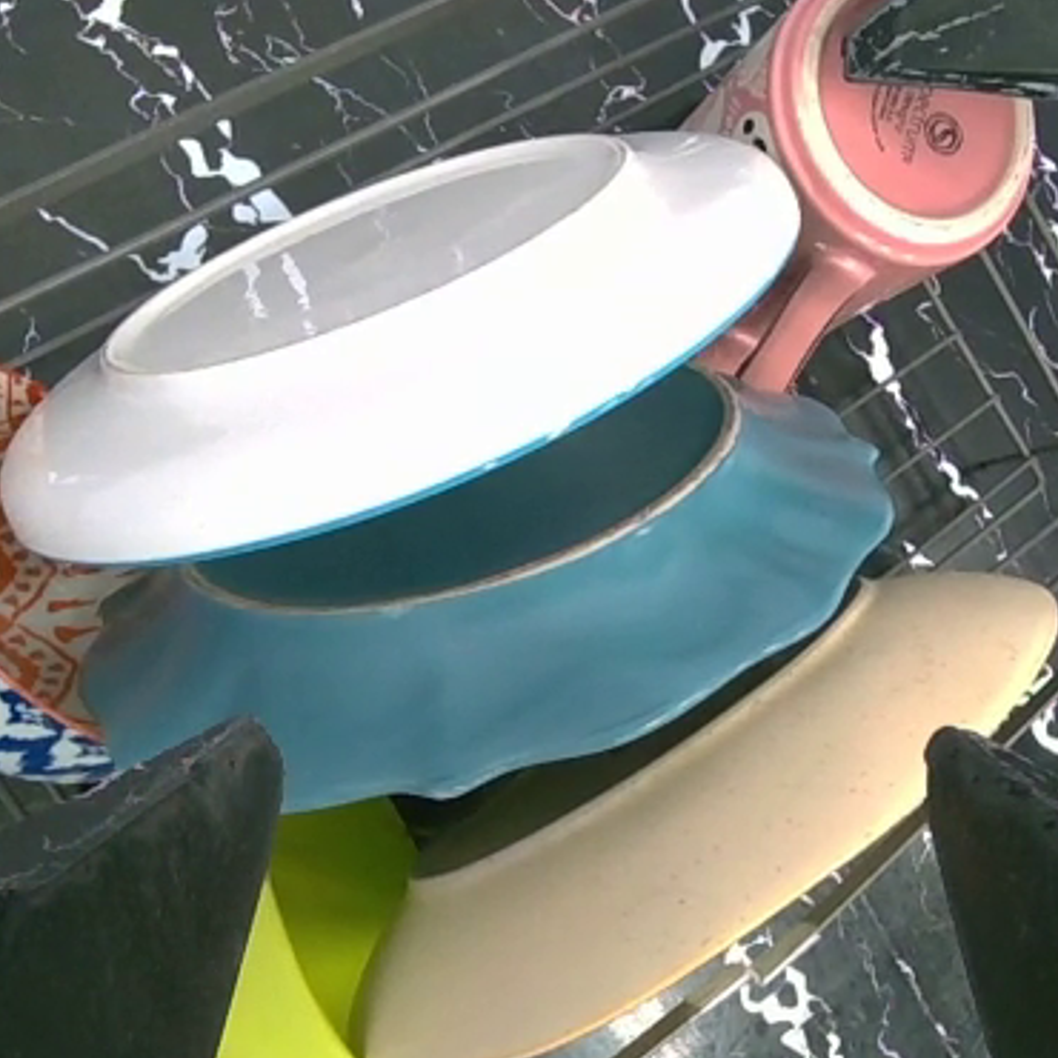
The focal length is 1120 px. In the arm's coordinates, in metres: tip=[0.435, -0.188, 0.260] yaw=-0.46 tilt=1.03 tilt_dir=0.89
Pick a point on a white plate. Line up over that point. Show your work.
White plate: at (387, 330)
Where the gripper would land: (494, 738)
Error right in the picture ≈ -0.021 m
Error up in the picture ≈ 0.077 m
Picture right, in the arm's axes = (cos(yaw), sin(yaw)) = (cos(-0.46), sin(-0.46)) = (0.896, -0.444)
Picture up, in the arm's axes = (-sin(yaw), cos(yaw)) = (0.444, 0.896)
Move = error right * picture right + error up * picture up = -0.021 * (0.896, -0.444) + 0.077 * (0.444, 0.896) = (0.015, 0.078) m
New position = tip + move = (0.435, -0.188) + (0.015, 0.078) = (0.450, -0.110) m
Distance to move = sqrt(0.015^2 + 0.078^2) = 0.079 m
Already lined up (within 0.02 m)? 0.079 >= 0.02, so no
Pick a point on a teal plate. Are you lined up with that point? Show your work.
Teal plate: at (530, 630)
Where the gripper would land: (494, 738)
Error right in the picture ≈ 0.009 m
Error up in the picture ≈ 0.021 m
Picture right, in the arm's axes = (cos(yaw), sin(yaw)) = (cos(-0.46), sin(-0.46)) = (0.896, -0.444)
Picture up, in the arm's axes = (-sin(yaw), cos(yaw)) = (0.444, 0.896)
Move = error right * picture right + error up * picture up = 0.009 * (0.896, -0.444) + 0.021 * (0.444, 0.896) = (0.017, 0.015) m
New position = tip + move = (0.435, -0.188) + (0.017, 0.015) = (0.452, -0.173) m
Distance to move = sqrt(0.017^2 + 0.015^2) = 0.023 m
Lined up (within 0.02 m)? 0.023 >= 0.02, so no
